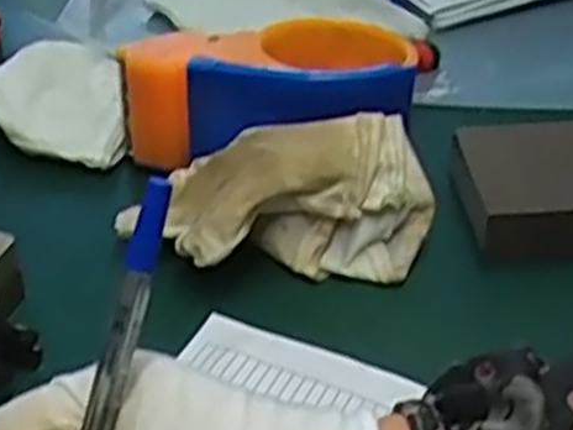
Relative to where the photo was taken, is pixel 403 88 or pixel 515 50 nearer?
pixel 403 88

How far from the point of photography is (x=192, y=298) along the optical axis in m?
0.392

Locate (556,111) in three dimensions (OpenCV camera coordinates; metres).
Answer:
(0.143, -0.055, 0.528)

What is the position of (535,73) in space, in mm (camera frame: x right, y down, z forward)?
(142, -81, 567)

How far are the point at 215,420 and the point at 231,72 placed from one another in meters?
0.213

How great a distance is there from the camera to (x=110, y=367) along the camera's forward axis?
0.842 feet

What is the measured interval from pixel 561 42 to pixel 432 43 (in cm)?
8.2

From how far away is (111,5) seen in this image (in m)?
0.666

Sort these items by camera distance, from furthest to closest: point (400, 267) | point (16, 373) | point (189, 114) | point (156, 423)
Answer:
point (189, 114) → point (400, 267) → point (16, 373) → point (156, 423)

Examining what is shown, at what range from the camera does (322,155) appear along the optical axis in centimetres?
39.9

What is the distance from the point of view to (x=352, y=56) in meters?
0.503

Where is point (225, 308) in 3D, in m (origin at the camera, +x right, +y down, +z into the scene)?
(-0.025, 0.037, 0.392)

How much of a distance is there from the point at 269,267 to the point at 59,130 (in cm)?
14.3

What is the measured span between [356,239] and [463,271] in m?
0.048

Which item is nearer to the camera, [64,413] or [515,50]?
[64,413]

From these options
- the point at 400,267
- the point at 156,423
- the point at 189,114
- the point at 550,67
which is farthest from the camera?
the point at 550,67

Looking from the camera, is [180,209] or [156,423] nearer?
[156,423]

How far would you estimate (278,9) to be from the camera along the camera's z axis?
0.628 m

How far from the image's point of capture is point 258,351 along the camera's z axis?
376mm

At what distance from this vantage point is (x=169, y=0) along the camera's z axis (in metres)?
0.624

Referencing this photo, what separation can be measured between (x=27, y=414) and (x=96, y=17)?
43.9 cm

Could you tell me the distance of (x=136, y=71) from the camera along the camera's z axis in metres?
0.450

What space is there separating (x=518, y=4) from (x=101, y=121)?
0.291 metres
